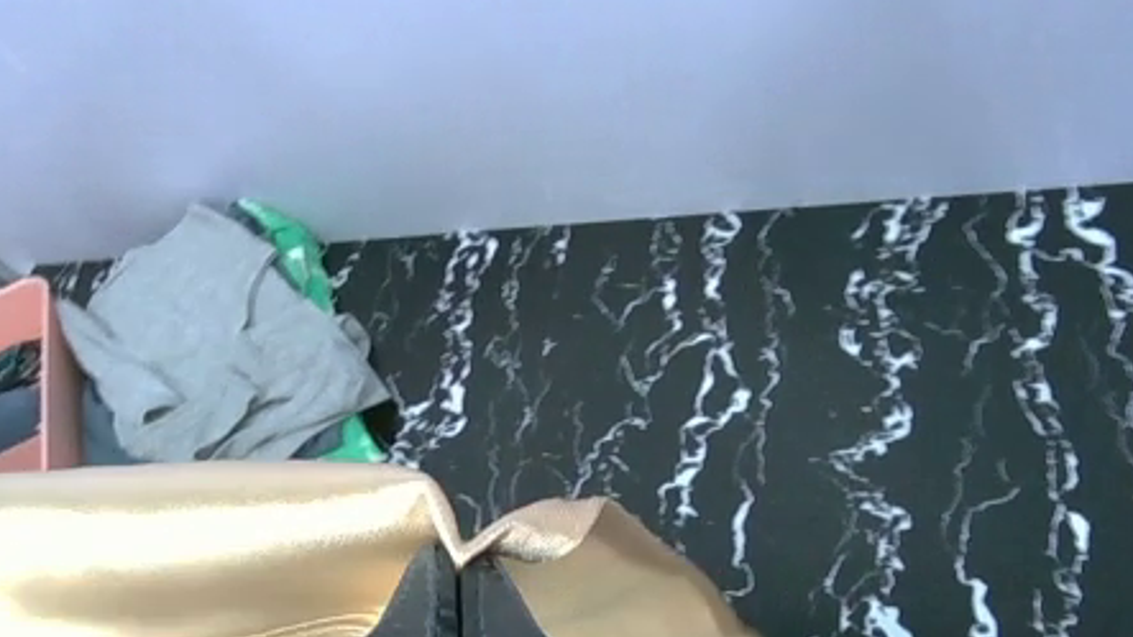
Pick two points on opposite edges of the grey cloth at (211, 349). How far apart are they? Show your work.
Physical size ~ 17.9 cm
Edge pixels: (114, 409), (299, 296)
Apparent size = sqrt((299 - 114)**2 + (409 - 296)**2) = 217 px
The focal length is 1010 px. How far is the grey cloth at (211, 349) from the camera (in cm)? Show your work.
Distance from the camera = focal length * physical size / apparent size = 1010 * 17.9 / 217 = 83.3 cm
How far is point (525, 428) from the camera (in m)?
0.761
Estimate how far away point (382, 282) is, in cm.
89.3
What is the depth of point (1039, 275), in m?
0.696
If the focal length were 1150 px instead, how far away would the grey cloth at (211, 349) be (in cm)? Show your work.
Distance from the camera = focal length * physical size / apparent size = 1150 * 17.9 / 217 = 94.9 cm
